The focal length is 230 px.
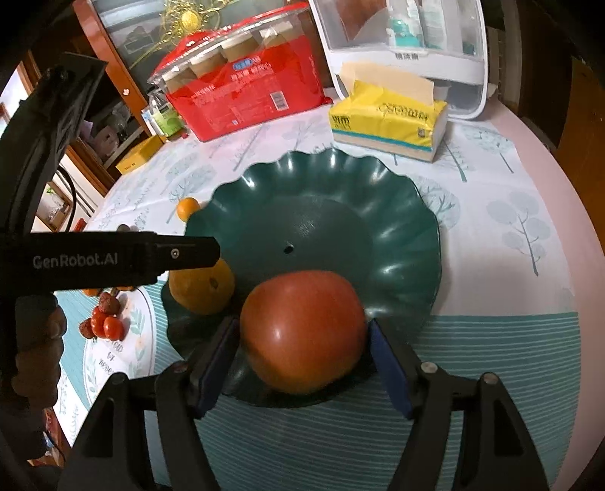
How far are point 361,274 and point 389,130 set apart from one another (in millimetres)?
170

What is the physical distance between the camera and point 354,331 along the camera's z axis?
8.5 cm

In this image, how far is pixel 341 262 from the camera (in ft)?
0.581

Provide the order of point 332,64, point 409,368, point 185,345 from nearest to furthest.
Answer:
1. point 409,368
2. point 185,345
3. point 332,64

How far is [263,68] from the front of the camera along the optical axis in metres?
0.282

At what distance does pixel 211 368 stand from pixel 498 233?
232 millimetres

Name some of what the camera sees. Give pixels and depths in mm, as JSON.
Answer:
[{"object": "apple", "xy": [303, 331], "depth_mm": 78}]

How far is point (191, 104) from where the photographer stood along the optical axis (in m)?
0.331

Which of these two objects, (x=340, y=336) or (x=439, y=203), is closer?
(x=340, y=336)

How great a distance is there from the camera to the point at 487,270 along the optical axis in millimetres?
141

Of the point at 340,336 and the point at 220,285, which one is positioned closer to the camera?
the point at 340,336

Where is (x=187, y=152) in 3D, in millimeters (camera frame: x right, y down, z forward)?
(-262, -244, 435)

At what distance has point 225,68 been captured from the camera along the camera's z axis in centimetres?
27.5

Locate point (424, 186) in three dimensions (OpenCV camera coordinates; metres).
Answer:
(0.122, -0.074, 0.200)

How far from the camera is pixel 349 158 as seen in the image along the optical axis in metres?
0.213

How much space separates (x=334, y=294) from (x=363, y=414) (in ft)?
0.307

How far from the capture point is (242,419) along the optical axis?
0.136 metres

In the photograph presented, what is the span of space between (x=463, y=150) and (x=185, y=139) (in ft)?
2.045
